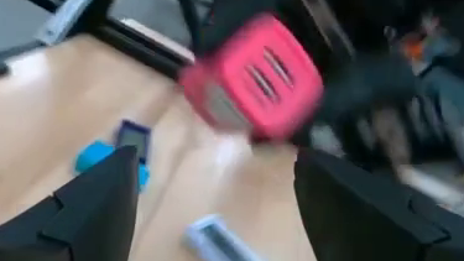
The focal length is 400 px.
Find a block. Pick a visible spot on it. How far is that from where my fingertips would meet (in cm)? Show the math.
Where the fingertips would meet: at (214, 159), depth ≈ 10.9 cm
Block: at (255, 79), depth ≈ 13.7 cm
Ahead = object depth - fingertip depth = 13.7 - 10.9 = 2.8 cm
Right of the fingertips ≈ 1.7 cm
Down from the fingertips ≈ -2.3 cm
Distance = sqrt(ahead^2 + right^2 + down^2) = sqrt(2.8^2 + 1.7^2 + (-2.3)^2) = 4.0 cm
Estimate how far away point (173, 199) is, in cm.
37.3
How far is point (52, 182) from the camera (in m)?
0.326
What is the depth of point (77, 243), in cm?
6.0
